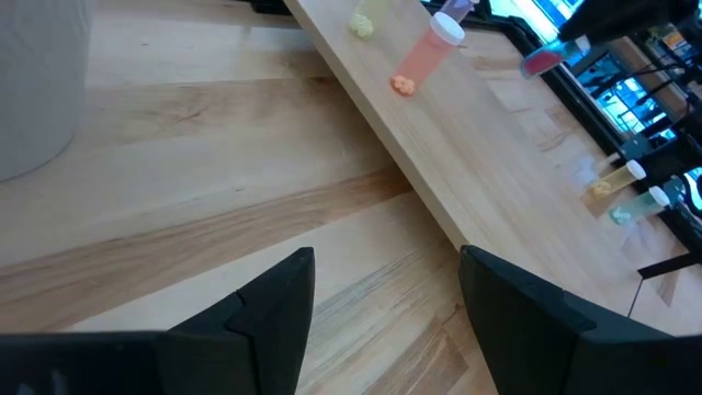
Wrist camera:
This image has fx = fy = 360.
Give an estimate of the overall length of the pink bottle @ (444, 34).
The true length of the pink bottle @ (444, 34), not its pixel size, is 6.5 centimeters.

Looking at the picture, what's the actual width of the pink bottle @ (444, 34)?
The real width of the pink bottle @ (444, 34) is roughly 2.3 centimeters.

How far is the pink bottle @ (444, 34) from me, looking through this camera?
Looking through the camera, the pink bottle @ (444, 34) is about 25.0 centimeters away.

